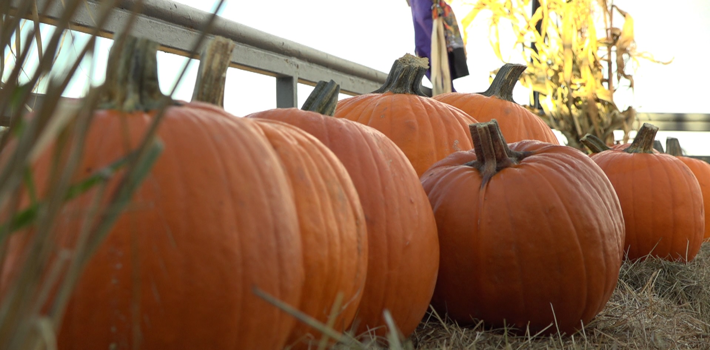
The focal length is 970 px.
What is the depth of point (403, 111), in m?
1.678
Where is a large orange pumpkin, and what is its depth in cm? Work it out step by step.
Pixel: (314, 209)
Edges: (231, 40), (354, 315)
Size in the image = √((354 − 231)² + (315 − 40)²) = 301 px
Real size ≈ 34.1 cm
Depth = focal length × real size / size in the image = 970 × 34.1 / 301 = 109.9 cm
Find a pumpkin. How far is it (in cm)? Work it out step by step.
Pixel: (381, 210)
Edges: (324, 82), (419, 321)
Size in the image = √((419 − 324)² + (321 − 82)²) = 257 px
Real size ≈ 32.9 cm
Depth = focal length × real size / size in the image = 970 × 32.9 / 257 = 124.2 cm
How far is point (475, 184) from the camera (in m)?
1.371
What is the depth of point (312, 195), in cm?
107.5
